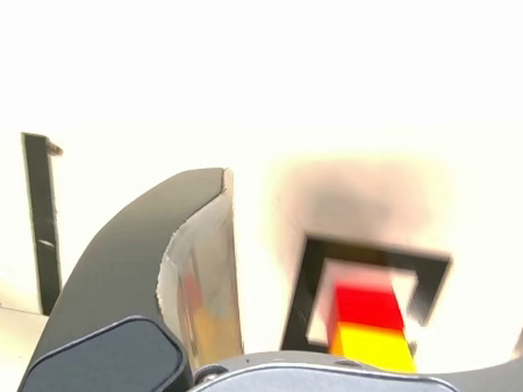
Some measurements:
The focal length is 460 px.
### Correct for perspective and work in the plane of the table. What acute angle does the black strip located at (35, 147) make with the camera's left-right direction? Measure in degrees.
approximately 82 deg

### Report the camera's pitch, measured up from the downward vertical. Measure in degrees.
approximately 24 deg

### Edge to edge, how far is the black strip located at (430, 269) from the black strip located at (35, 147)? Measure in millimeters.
approximately 172 mm

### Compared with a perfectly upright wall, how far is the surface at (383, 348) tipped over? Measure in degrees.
approximately 18 deg

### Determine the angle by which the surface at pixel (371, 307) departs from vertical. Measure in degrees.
approximately 2 deg

